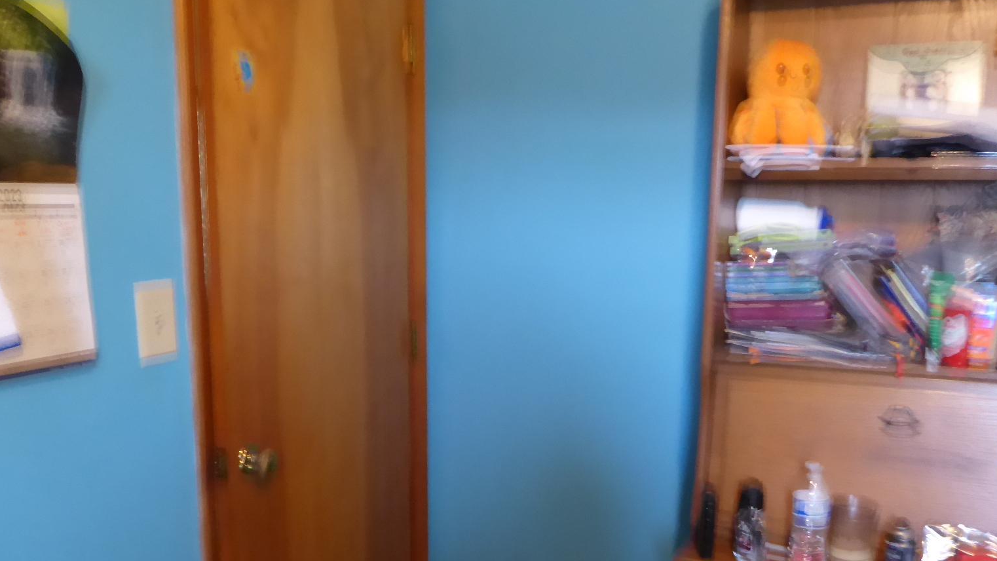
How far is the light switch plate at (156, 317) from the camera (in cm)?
157.4
